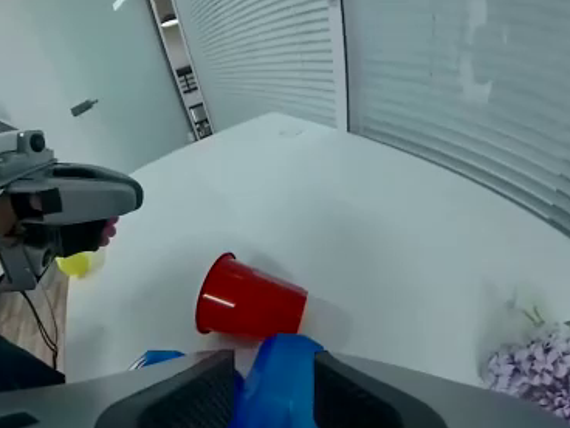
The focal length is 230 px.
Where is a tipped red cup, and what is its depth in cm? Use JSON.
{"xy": [247, 300], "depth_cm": 16.7}
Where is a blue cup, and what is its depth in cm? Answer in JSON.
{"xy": [276, 414], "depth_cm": 10.8}
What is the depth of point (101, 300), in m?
0.26
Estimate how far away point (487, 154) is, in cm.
27.1
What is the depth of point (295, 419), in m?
0.11
